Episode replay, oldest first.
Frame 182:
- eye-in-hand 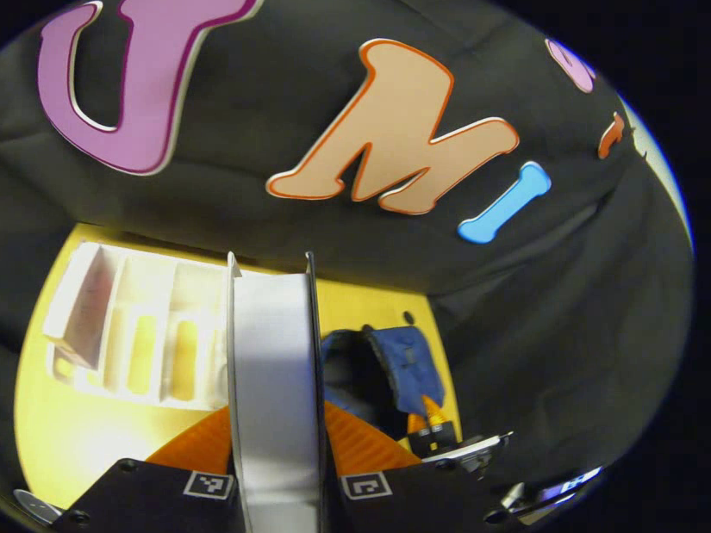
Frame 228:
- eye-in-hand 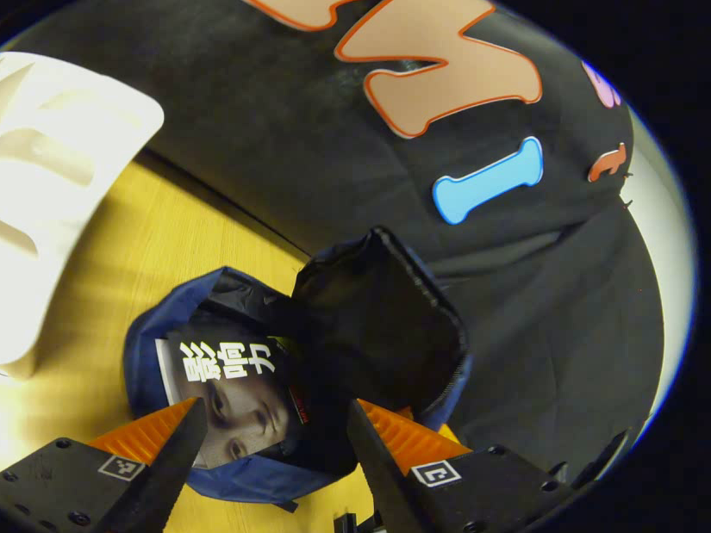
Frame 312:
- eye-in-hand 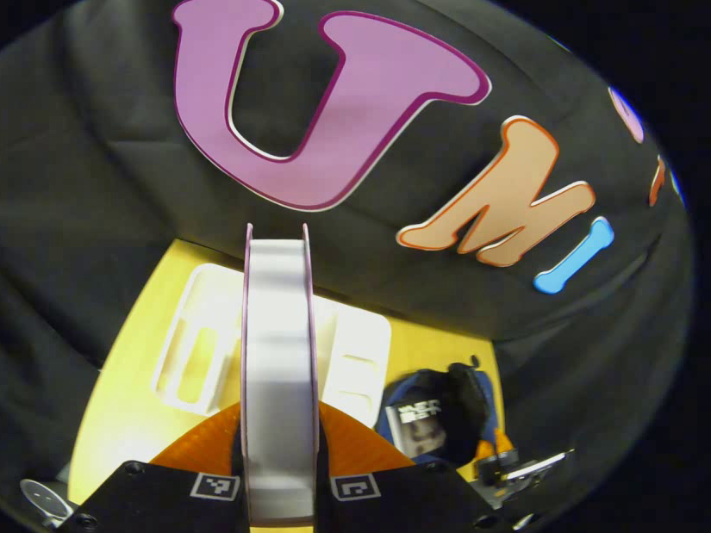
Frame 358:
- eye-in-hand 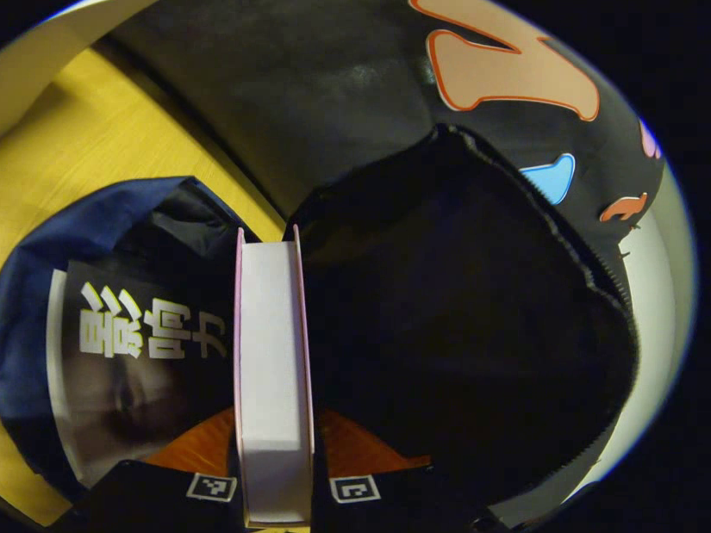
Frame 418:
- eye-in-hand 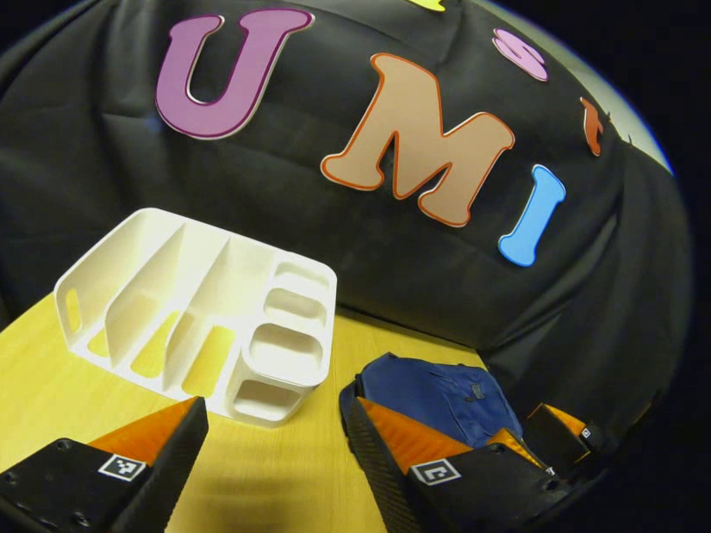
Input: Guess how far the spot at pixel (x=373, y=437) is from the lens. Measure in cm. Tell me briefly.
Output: Close to 10.1 cm.
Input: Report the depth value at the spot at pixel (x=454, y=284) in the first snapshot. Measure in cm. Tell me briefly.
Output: About 86.9 cm.
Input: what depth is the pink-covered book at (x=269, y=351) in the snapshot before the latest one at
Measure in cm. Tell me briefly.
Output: Roughly 11.3 cm.
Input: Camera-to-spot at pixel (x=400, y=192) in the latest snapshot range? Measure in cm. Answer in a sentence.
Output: It's roughly 48.3 cm from the lens.
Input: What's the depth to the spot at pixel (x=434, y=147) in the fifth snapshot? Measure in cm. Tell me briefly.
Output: Estimated at 43.9 cm.
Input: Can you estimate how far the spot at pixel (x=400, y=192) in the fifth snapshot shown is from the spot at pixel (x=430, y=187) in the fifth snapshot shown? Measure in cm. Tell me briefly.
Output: Straight line: 6.1 cm.
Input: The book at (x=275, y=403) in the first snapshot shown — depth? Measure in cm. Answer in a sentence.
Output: It's roughly 9.3 cm from the lens.
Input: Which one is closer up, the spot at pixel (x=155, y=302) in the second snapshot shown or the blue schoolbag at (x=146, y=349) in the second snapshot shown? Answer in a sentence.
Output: The closer one is the blue schoolbag at (x=146, y=349) in the second snapshot shown.
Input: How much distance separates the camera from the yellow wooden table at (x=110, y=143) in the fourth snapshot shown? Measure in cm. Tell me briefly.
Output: 16.4 cm or so.
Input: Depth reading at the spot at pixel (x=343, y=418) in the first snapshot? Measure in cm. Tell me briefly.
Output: 11.2 cm, roughly.
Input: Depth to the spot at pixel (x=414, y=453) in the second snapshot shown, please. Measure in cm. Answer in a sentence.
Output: That's 8.6 cm.
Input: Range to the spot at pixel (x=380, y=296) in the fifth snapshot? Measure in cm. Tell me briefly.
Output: Approximately 62.5 cm.
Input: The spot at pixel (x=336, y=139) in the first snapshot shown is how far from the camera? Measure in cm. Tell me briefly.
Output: About 30.0 cm.
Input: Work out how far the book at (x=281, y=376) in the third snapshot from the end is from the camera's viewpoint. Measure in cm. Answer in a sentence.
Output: The camera is 10.5 cm from the book at (x=281, y=376) in the third snapshot from the end.
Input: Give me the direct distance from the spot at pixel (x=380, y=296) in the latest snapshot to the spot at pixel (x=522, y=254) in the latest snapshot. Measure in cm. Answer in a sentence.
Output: It's about 38.9 cm.
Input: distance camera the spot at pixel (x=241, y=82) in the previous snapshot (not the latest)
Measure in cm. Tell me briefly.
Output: Estimated at 22.6 cm.
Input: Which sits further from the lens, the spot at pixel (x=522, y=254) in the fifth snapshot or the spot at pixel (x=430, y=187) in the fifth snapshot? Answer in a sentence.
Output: That would be the spot at pixel (x=522, y=254) in the fifth snapshot.
